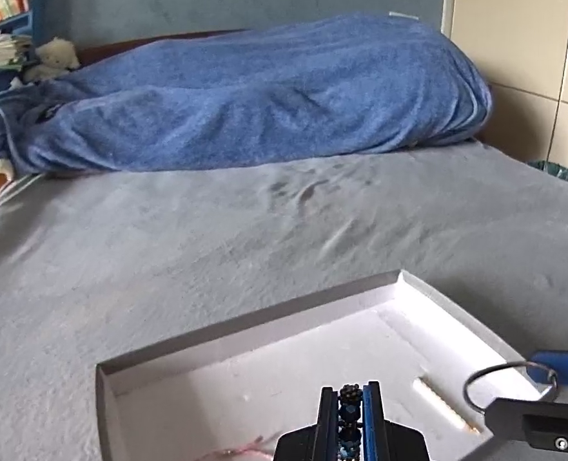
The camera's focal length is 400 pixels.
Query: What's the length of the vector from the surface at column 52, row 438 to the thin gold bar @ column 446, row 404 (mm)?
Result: Close to 306mm.
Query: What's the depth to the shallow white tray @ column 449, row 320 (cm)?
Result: Approximately 31.7cm.
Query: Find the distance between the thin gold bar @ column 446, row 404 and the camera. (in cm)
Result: The depth is 25.0cm.
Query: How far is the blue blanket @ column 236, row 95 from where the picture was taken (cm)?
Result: It's roughly 92.9cm from the lens.
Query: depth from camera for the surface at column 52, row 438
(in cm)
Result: It's 24.0cm away.
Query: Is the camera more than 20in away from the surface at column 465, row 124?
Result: Yes
